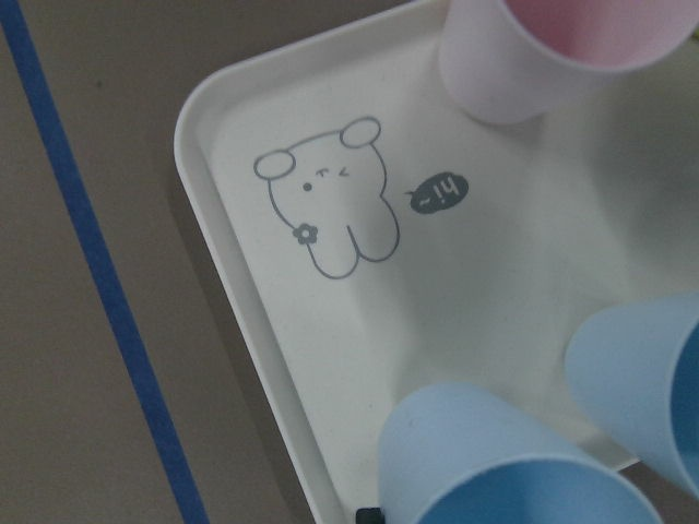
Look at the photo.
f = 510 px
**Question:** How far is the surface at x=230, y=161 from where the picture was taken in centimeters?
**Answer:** 22.4 cm.

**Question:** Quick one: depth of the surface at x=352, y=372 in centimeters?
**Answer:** 22.5 cm.

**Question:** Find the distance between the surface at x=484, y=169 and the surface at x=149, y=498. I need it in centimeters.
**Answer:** 20.6 cm.

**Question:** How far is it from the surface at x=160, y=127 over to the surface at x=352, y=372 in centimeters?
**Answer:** 13.8 cm.

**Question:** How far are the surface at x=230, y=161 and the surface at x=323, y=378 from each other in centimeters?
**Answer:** 10.4 cm.

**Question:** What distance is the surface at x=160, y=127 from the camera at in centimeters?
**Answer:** 22.4 cm.

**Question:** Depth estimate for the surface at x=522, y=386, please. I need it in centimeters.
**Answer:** 23.2 cm.

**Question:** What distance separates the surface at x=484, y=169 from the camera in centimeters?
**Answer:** 23.5 cm.

